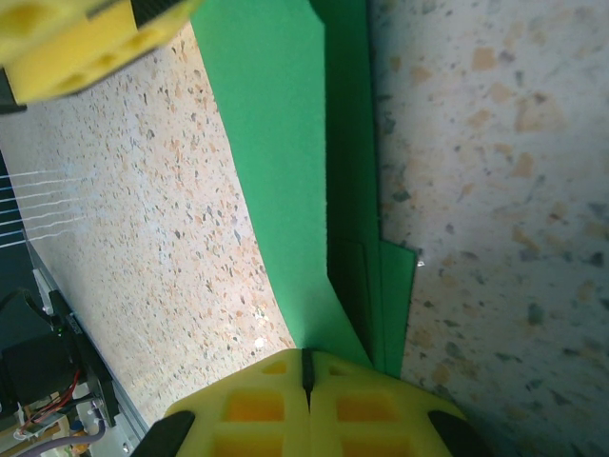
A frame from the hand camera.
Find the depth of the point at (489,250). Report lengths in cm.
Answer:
about 5.4 centimetres
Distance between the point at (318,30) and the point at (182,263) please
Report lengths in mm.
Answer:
about 105 millimetres
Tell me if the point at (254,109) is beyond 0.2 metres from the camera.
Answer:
no
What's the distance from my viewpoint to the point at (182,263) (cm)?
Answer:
about 14.2 centimetres
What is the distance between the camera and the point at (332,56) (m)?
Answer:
about 0.063 metres
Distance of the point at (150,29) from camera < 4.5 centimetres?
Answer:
no
